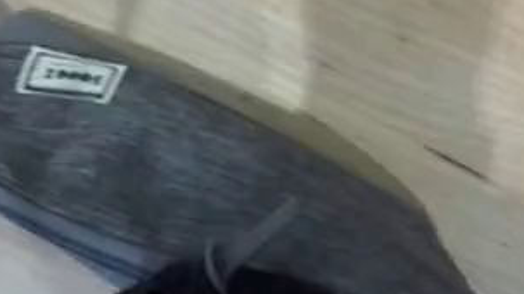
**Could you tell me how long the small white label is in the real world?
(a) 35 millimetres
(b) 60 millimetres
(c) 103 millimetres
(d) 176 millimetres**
a

